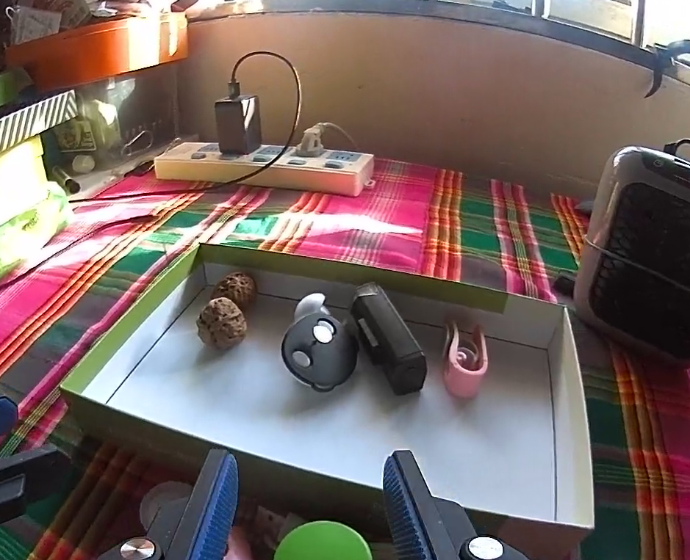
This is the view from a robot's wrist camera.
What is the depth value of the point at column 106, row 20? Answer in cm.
44.9cm.
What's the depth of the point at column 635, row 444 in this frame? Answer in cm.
20.4cm.
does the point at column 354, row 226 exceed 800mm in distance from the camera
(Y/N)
N.
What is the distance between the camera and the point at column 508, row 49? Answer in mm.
505mm.
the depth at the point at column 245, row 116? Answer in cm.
47.2cm.
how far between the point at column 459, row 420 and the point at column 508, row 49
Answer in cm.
49.5cm.
